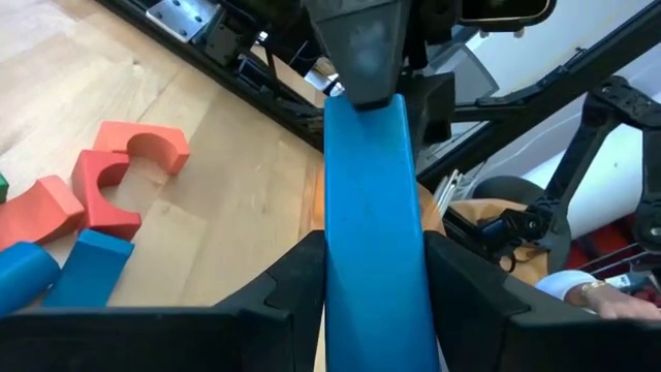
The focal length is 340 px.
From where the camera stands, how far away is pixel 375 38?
103mm

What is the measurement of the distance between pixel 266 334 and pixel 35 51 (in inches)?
14.17

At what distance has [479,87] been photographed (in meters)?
2.084

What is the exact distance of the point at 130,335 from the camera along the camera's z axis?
3.6cm

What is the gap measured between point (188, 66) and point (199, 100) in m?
0.055

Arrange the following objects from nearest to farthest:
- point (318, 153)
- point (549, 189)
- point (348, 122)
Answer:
point (348, 122), point (318, 153), point (549, 189)

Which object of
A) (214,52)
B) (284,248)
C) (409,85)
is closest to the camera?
(409,85)

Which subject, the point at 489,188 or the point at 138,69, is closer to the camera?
the point at 138,69

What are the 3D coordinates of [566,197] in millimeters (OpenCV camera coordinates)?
(412, 15, 585)

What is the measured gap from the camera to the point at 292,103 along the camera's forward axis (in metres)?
0.463

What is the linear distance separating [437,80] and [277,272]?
13.8 cm

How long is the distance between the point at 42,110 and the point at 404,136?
0.285 meters

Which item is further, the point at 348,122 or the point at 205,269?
the point at 205,269

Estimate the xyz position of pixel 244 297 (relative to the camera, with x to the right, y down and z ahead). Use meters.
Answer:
(-0.017, 0.020, 0.063)

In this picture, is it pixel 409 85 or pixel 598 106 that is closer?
pixel 409 85

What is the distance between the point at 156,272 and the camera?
241 mm

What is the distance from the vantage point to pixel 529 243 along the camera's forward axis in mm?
625

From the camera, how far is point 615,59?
0.392 m

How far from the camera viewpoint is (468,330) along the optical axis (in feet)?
0.235

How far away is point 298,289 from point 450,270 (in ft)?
0.121

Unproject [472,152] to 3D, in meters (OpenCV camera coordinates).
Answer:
(0.204, -0.054, 0.489)

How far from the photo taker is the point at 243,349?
0.122 ft

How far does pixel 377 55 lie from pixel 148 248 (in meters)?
0.226
